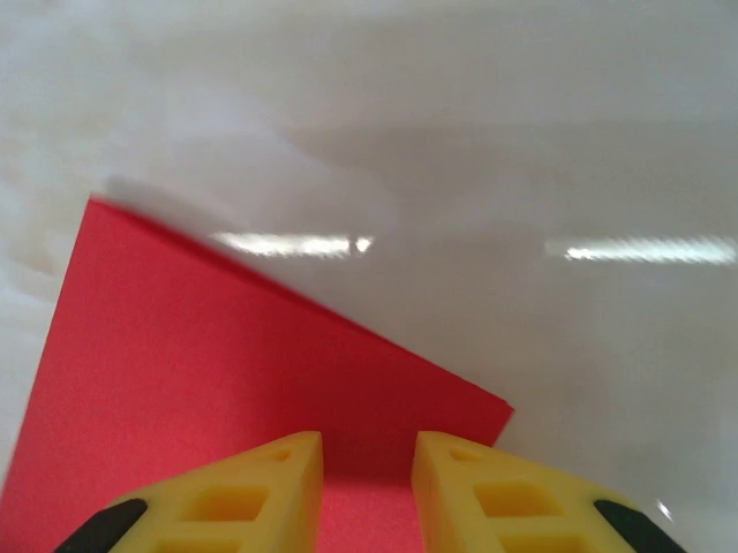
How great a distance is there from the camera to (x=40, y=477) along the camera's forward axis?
11.2cm

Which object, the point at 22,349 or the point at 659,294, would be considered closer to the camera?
the point at 659,294

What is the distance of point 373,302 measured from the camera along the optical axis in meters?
0.090

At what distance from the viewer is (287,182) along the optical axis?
0.291ft

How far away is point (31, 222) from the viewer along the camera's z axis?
10.1cm

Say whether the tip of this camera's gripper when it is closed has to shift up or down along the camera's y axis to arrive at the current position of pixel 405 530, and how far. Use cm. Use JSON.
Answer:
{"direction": "down", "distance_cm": 1.8}

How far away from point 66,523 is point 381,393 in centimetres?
9.0

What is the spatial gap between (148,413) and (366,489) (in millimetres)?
52

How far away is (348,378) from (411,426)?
0.052ft

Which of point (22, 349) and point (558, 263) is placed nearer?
point (558, 263)

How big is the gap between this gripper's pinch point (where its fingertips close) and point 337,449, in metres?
0.008

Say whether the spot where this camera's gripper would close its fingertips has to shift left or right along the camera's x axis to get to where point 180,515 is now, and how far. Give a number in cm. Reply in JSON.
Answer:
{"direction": "left", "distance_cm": 2.6}

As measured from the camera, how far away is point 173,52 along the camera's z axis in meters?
0.088

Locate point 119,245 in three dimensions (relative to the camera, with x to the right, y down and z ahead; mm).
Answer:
(-53, -8, 96)

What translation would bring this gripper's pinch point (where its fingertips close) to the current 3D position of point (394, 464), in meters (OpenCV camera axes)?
(0.005, 0.003, 0.000)

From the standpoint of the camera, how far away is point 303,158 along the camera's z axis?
0.286ft

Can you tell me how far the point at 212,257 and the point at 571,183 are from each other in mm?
71

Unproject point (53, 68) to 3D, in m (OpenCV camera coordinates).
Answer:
(-0.066, -0.044, 0.093)

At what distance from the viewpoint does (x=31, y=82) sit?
0.095 m

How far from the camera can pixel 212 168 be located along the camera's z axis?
9.1 centimetres

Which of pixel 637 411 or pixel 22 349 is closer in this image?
pixel 637 411

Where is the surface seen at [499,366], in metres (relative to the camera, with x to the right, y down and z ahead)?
(0.025, 0.017, 0.087)

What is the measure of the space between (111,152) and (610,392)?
0.111m

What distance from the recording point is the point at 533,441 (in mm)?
89

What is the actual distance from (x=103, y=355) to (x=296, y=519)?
0.208 feet
